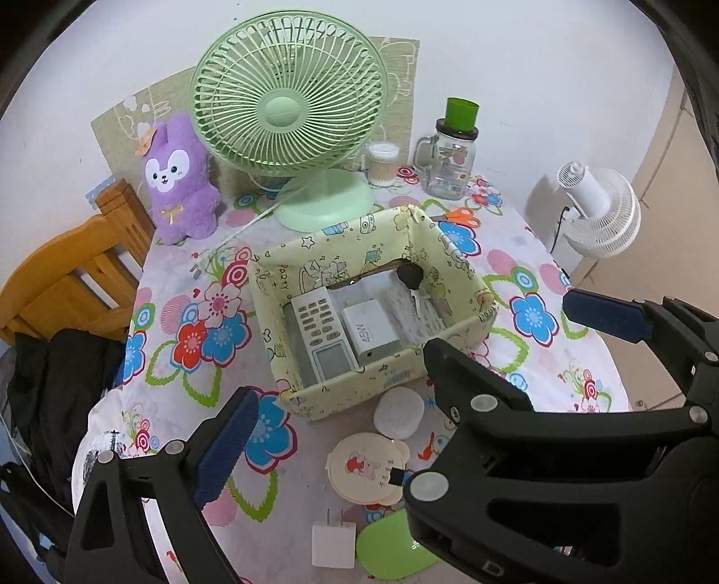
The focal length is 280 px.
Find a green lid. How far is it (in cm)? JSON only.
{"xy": [460, 116], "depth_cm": 32.5}
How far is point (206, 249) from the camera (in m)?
0.402
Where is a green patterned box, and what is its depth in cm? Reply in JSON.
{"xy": [288, 270], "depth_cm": 28.5}
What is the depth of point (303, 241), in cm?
26.7
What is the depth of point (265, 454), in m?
0.248
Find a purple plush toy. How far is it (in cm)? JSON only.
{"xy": [185, 201], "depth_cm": 35.2}
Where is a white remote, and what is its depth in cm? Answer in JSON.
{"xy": [326, 341], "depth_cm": 28.5}
